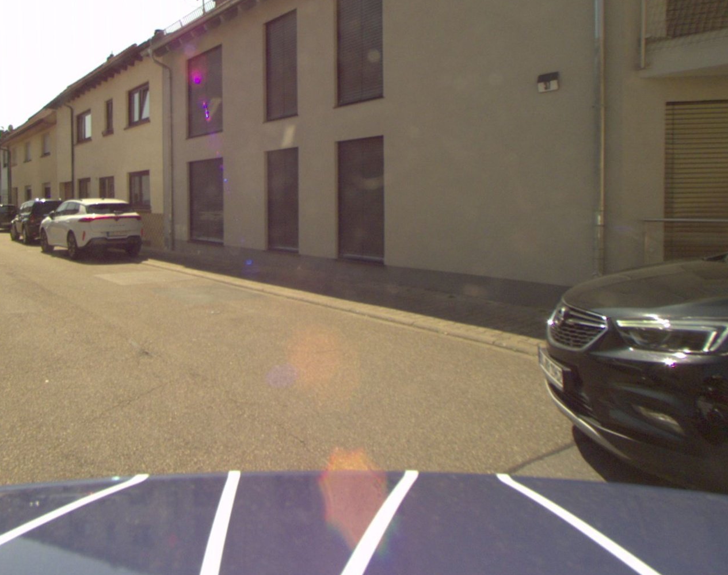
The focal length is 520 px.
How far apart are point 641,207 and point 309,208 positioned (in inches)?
216

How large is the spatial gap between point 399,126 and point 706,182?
3.90m

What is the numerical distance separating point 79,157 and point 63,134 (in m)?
2.92

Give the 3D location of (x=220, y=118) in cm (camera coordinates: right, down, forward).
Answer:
(-364, -422, 1241)

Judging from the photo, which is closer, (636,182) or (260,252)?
(636,182)

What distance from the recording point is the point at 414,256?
29.2 ft

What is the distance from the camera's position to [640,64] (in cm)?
653

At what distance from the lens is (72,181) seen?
21.4 metres

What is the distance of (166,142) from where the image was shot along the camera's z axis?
1434cm

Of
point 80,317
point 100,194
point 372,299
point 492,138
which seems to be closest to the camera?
point 80,317

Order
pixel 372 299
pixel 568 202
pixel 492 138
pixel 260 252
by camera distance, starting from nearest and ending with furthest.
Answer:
1. pixel 568 202
2. pixel 492 138
3. pixel 372 299
4. pixel 260 252

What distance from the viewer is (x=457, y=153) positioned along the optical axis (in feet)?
26.5

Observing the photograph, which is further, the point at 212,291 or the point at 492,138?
the point at 212,291

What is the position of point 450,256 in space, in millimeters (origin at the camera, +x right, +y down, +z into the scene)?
(1183, -496, 8420)

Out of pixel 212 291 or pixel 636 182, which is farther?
pixel 212 291

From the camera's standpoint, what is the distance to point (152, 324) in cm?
640

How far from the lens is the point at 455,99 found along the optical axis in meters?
7.97

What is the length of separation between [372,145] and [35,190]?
86.4ft

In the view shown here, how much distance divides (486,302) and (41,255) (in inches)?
488

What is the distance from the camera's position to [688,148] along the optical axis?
6928 millimetres

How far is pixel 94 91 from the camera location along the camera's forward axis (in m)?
18.5

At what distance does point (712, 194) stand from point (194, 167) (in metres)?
10.8

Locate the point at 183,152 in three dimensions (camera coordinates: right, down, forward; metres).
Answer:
(-5.07, -3.73, 13.68)
